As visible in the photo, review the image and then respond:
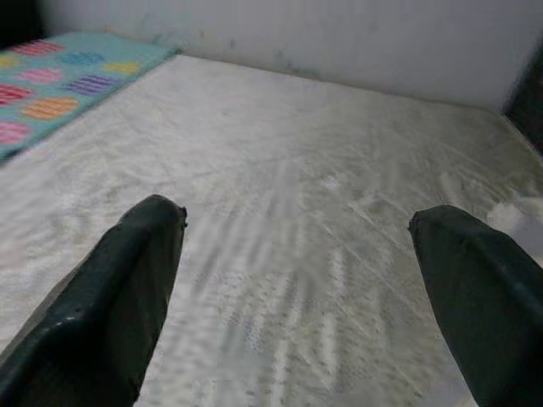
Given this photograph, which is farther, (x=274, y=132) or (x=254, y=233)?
(x=274, y=132)

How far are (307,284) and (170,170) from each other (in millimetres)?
380

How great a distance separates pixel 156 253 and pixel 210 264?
48.0 cm

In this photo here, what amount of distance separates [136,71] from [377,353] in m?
1.059

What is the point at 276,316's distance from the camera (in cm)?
48.7

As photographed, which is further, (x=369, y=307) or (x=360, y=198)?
(x=360, y=198)

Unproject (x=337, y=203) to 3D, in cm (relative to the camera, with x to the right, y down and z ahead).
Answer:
(13.9, 0.2, 70.5)

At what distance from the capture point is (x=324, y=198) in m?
0.710

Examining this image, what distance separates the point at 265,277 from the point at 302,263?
70 mm

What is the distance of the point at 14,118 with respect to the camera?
32.34 inches

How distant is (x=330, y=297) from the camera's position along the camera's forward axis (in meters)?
0.523

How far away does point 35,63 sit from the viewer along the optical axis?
3.503 ft

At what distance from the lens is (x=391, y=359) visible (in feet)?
1.500

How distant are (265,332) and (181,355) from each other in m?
0.110

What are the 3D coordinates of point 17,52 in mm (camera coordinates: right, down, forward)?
(-801, -481, 1116)

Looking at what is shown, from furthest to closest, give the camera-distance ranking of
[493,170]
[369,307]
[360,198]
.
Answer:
1. [493,170]
2. [360,198]
3. [369,307]

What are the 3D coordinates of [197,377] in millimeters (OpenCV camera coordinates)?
(-84, 207, 412)

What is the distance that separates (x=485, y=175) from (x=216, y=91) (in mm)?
782

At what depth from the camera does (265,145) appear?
0.848m

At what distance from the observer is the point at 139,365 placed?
7.3 cm

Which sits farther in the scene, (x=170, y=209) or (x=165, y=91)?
(x=165, y=91)

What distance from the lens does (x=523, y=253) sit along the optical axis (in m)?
0.071

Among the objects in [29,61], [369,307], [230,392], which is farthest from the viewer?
[29,61]
